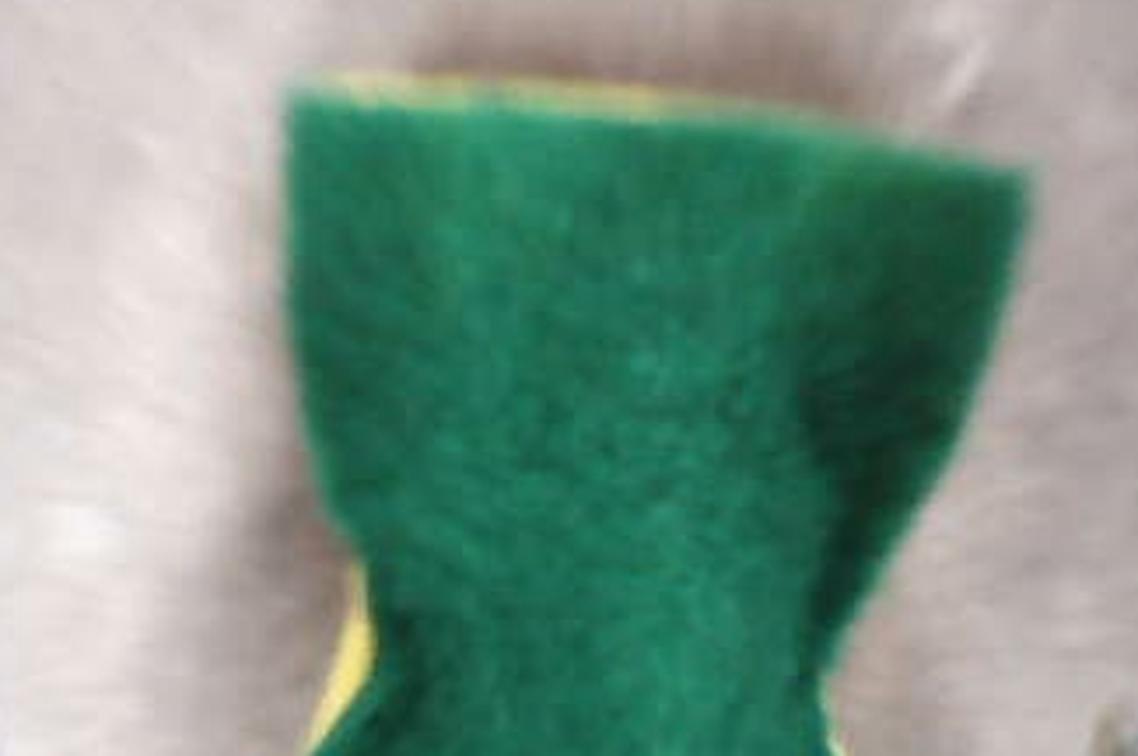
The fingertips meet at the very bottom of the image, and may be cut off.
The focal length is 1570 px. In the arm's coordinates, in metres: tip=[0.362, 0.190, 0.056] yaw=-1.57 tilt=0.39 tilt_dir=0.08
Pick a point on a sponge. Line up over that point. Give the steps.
Sponge: at (639, 348)
Going straight down, the gripper lands at: (547, 730)
Error right in the picture ~ 0.007 m
Error up in the picture ~ 0.034 m
Picture right, in the arm's axes = (cos(yaw), sin(yaw)) = (cos(-1.57), sin(-1.57)) = (0.001, -1.000)
Picture up, in the arm's axes = (-sin(yaw), cos(yaw)) = (1.000, 0.001)
Move = error right * picture right + error up * picture up = 0.007 * (0.001, -1.000) + 0.034 * (1.000, 0.001) = (0.034, -0.007) m
Target = tip + move = (0.362, 0.190) + (0.034, -0.007) = (0.396, 0.183) m
Length of the move = sqrt(0.034**2 + (-0.007)**2) = 0.035 m
Lined up before moving (within 0.02 m)? 0.035 >= 0.02, so no
